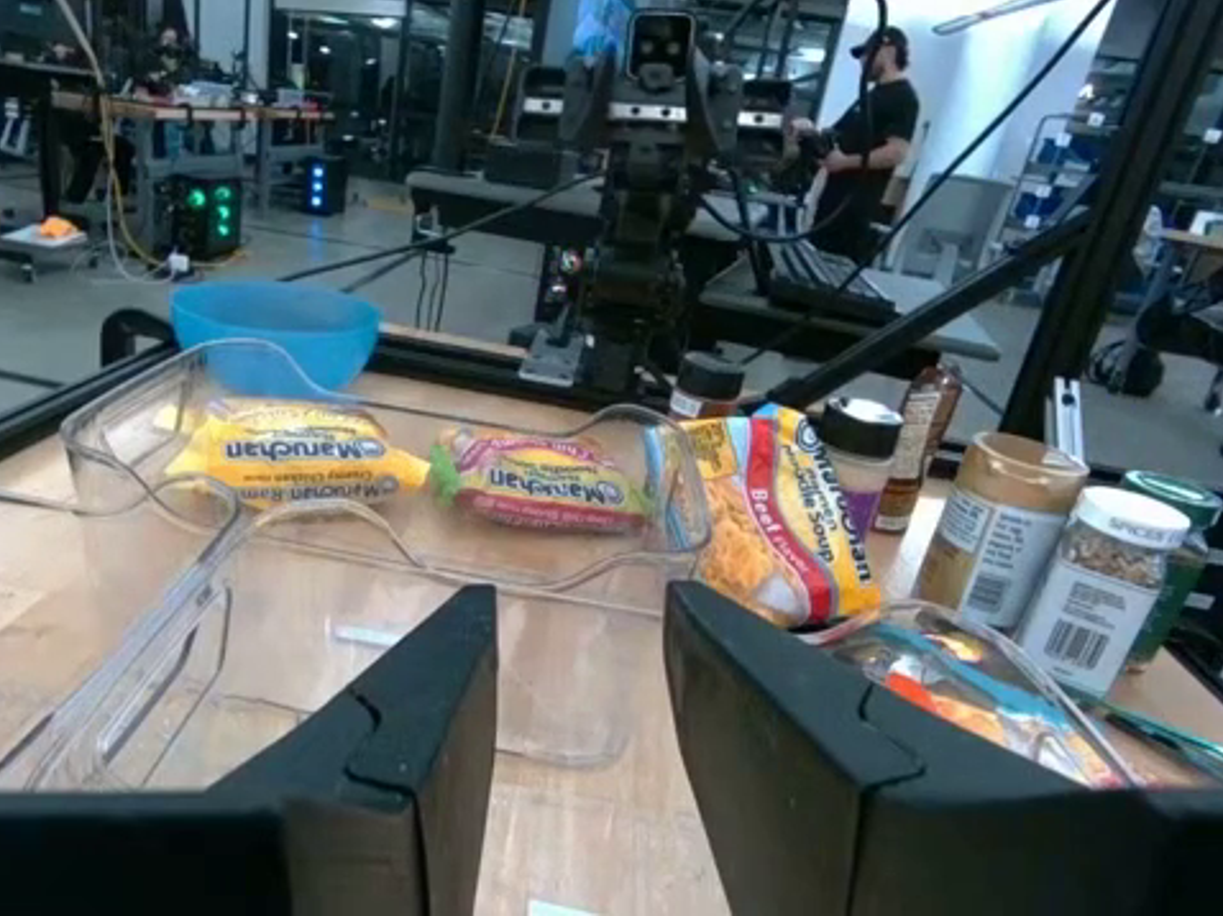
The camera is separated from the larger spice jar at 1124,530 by 15 in.
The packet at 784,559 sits 16 in from the camera.
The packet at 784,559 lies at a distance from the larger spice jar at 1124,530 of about 6 in.
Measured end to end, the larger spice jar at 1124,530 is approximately 4 in.
